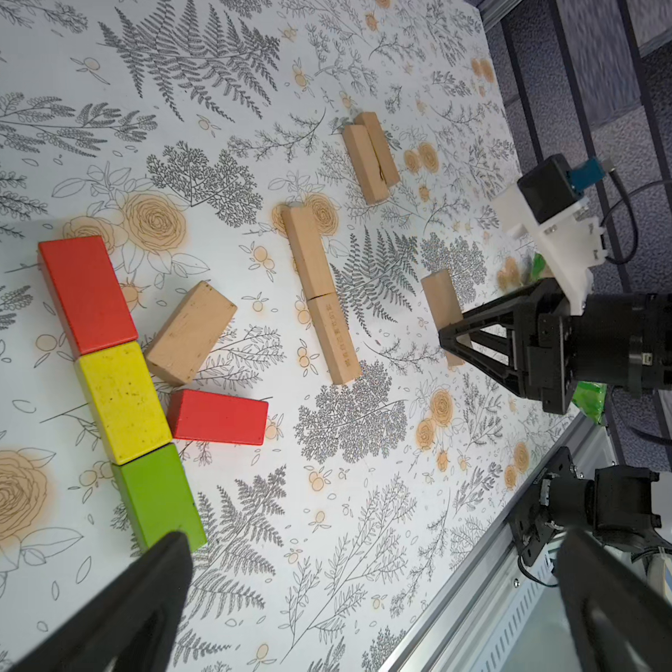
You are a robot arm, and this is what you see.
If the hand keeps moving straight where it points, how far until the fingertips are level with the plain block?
0.152m

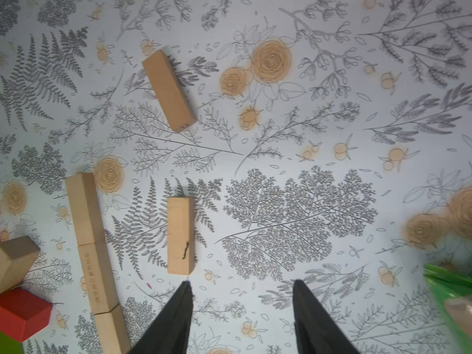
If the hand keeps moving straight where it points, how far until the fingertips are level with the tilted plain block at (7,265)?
0.098m

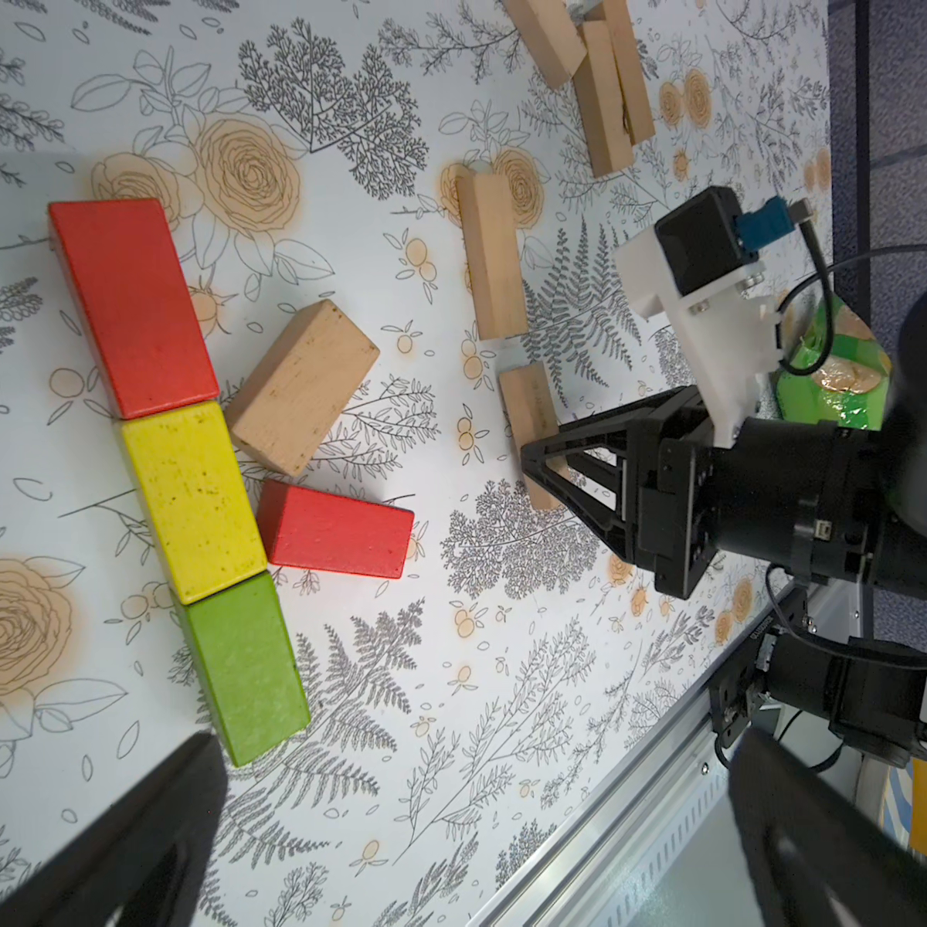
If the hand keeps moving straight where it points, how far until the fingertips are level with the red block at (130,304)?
0.099m

